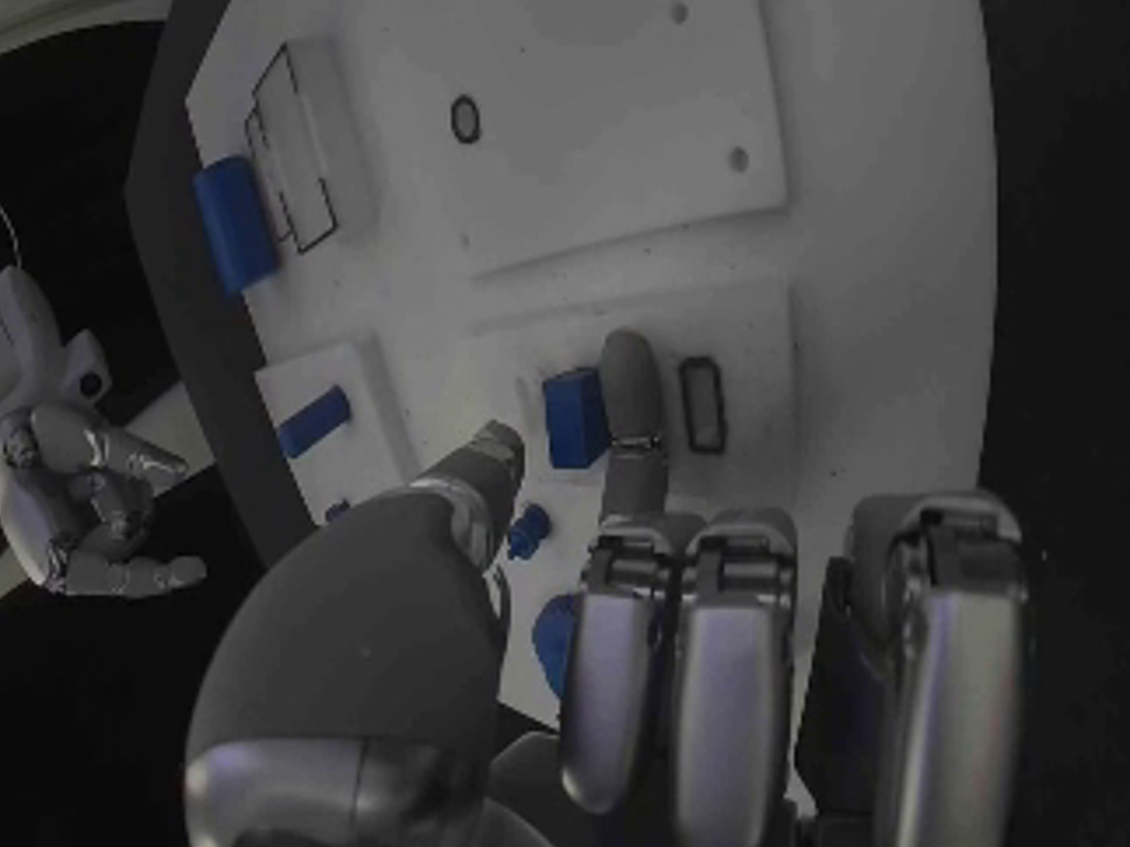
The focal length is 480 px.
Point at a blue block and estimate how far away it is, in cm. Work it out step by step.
Position in the image: (243, 253)
Edges: (218, 161), (252, 282)
Size in the image = √((252 - 218)² + (282 - 161)²) = 126 px
Physical size ≈ 5.9 cm
Depth = focal length × physical size / size in the image = 480 × 5.9 / 126 = 22.5 cm
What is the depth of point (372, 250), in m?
0.195
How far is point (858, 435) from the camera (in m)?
0.114
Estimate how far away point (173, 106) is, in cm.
27.1
